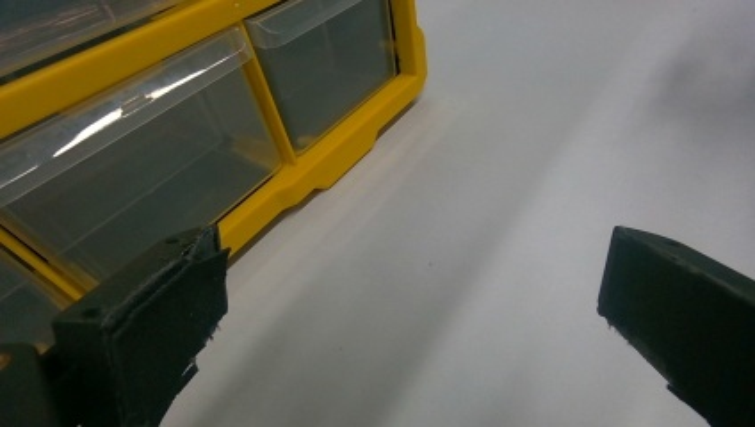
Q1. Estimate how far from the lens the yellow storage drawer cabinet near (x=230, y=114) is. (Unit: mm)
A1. ~194 mm

